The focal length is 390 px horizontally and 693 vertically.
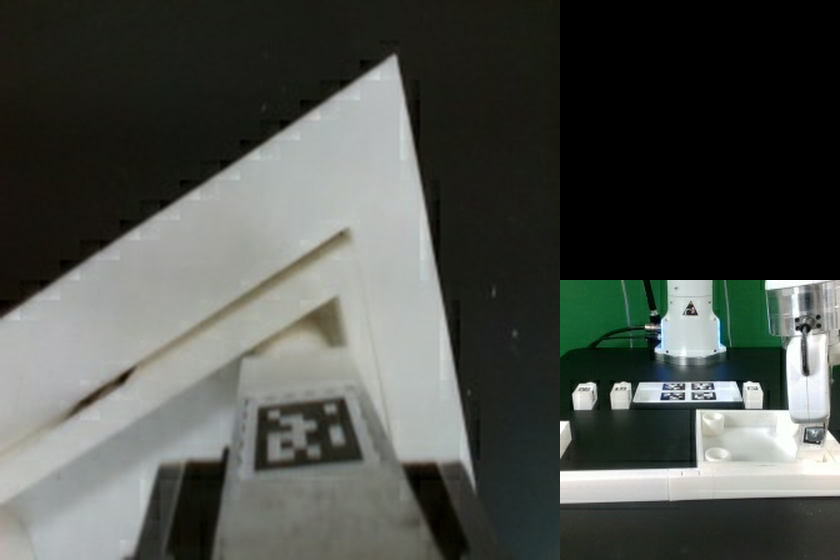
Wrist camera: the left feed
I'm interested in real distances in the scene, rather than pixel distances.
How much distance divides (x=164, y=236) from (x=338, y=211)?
50 millimetres

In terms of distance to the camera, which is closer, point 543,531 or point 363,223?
point 363,223

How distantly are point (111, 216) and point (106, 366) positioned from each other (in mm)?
36

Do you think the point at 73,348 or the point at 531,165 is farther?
the point at 531,165

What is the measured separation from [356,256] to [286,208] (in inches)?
0.84

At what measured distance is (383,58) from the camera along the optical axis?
0.437 ft

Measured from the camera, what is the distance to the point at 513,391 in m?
0.14

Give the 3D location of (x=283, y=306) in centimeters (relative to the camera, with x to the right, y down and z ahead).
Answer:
(0.0, 0.5, 11.3)

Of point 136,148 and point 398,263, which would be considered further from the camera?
point 136,148

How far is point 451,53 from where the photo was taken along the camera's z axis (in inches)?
5.26

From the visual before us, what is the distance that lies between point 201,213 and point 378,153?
51 millimetres

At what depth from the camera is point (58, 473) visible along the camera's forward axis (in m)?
0.14

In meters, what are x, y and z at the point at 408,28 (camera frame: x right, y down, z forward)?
(0.042, -0.047, 0.133)

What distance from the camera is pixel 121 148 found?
0.14m

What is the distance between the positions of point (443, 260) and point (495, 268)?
0.74 inches

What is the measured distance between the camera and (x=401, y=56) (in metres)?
0.13

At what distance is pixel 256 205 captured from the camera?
0.11m

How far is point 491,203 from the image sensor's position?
0.14 m

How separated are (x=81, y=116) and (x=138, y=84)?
2.1 centimetres

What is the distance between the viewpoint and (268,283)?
114 millimetres

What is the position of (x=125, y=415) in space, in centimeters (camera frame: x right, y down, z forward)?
(-4.6, 2.3, 11.5)
